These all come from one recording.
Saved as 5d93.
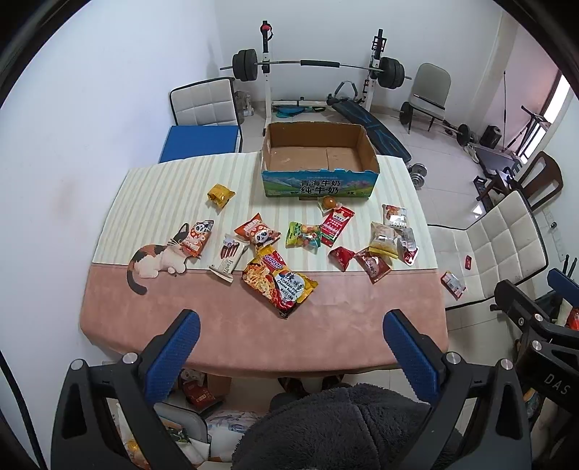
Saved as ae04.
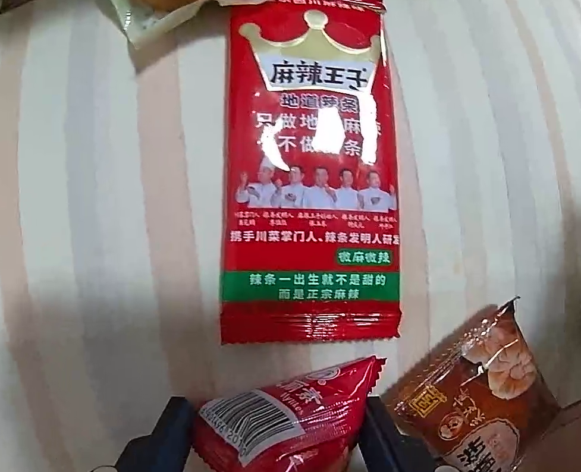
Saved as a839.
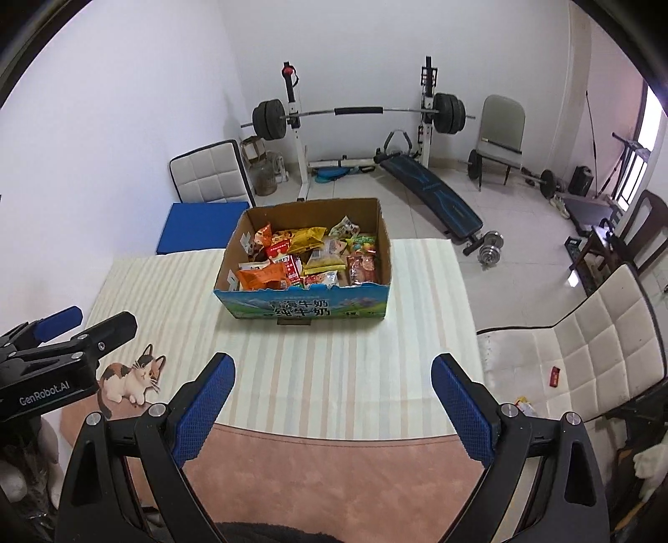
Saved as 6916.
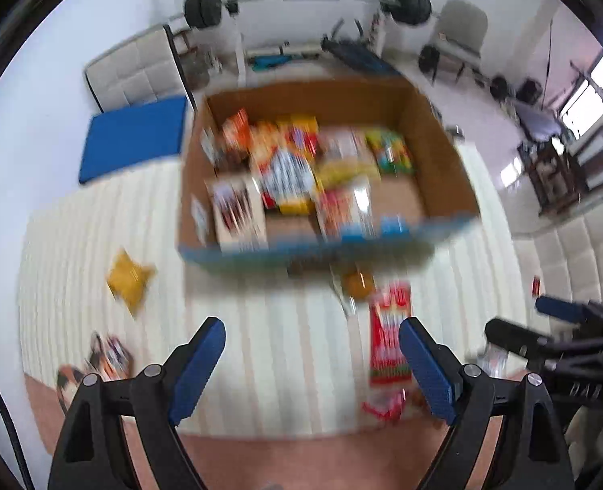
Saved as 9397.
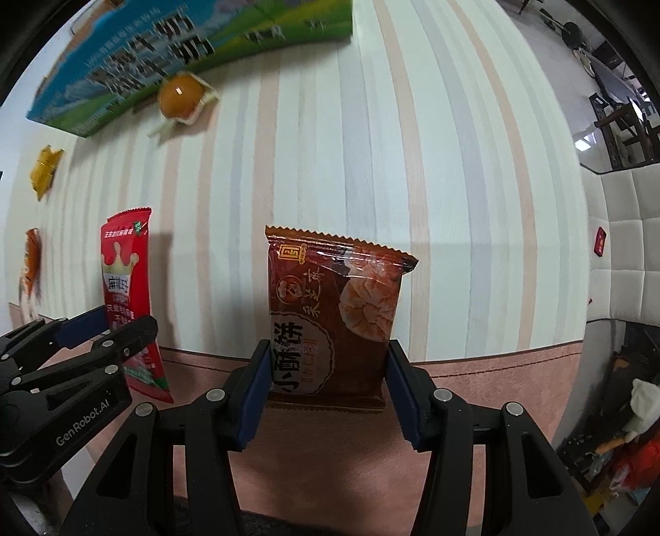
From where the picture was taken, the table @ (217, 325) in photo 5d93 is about 49.5 cm away.
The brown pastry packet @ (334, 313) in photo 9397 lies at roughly 10.9 cm from the camera.
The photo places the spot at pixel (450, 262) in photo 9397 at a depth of 15.5 cm.
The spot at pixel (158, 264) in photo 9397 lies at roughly 17.9 cm from the camera.
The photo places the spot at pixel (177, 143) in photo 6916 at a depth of 68.3 cm.
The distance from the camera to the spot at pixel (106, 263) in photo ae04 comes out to 8.5 cm.
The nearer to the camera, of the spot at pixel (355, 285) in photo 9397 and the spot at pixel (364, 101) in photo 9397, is the spot at pixel (355, 285) in photo 9397.
